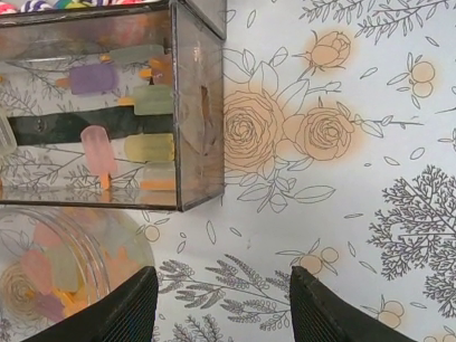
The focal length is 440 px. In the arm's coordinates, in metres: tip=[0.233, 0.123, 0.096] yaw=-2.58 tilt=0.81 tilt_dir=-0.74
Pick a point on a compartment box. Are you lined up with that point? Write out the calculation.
Compartment box: at (200, 81)
Spot straight below the gripper: (267, 240)
Error right in the image ≈ -0.023 m
Error up in the image ≈ 0.075 m
Image right, in the arm's axes = (cos(yaw), sin(yaw)) = (cos(-2.58), sin(-2.58)) = (-0.846, -0.533)
Image up, in the arm's axes = (-sin(yaw), cos(yaw)) = (0.533, -0.846)
Move = error right * image right + error up * image up = -0.023 * (-0.846, -0.533) + 0.075 * (0.533, -0.846) = (0.059, -0.051) m
Goal = tip + move = (0.233, 0.123) + (0.059, -0.051) = (0.292, 0.072) m
Length of the move = sqrt(0.059^2 + (-0.051)^2) = 0.078 m
Lined up (within 0.02 m)? 0.078 >= 0.02, so no
